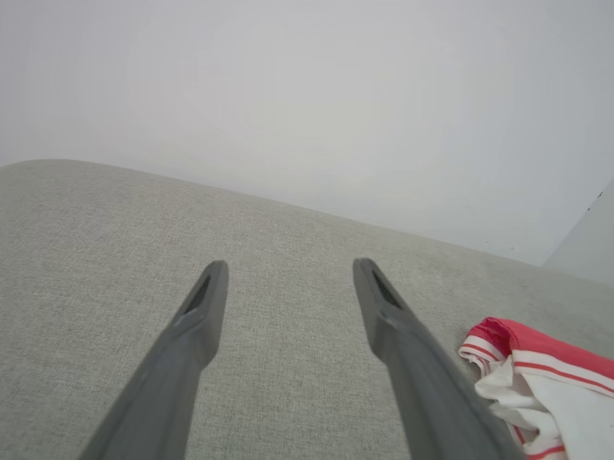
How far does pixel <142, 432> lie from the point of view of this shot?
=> 5.4 centimetres.
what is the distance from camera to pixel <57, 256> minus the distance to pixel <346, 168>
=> -36.2 centimetres.
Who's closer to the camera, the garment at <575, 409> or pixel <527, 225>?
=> The garment at <575, 409>.
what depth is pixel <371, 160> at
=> 60.3 centimetres.
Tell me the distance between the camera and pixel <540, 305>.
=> 36.0 centimetres.
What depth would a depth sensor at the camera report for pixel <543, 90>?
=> 55.8 centimetres.
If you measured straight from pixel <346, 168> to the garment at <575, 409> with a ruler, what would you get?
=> 47.2 centimetres.
